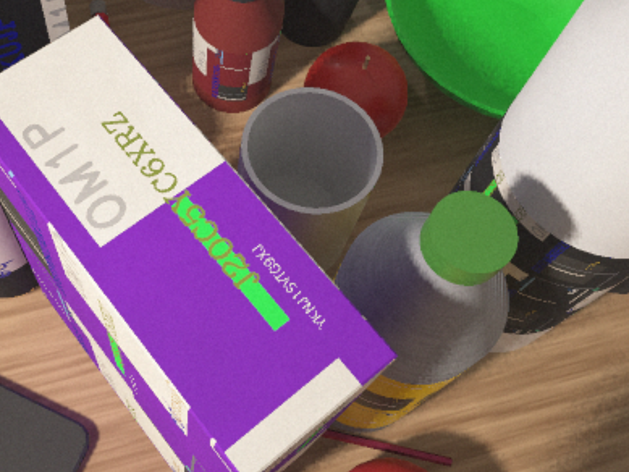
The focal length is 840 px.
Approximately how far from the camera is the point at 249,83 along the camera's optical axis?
0.503m

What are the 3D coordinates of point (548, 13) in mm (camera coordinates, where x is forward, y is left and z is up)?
(590, -159, 153)

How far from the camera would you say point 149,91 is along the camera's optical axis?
0.933 feet

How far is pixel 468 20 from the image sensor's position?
0.580 m

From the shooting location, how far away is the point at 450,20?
57.8 cm

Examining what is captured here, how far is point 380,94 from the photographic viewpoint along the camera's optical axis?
0.489 metres

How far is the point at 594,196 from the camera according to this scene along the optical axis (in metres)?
0.322

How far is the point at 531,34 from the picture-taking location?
1.912ft

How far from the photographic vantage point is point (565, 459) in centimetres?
48.3

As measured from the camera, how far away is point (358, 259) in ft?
1.124
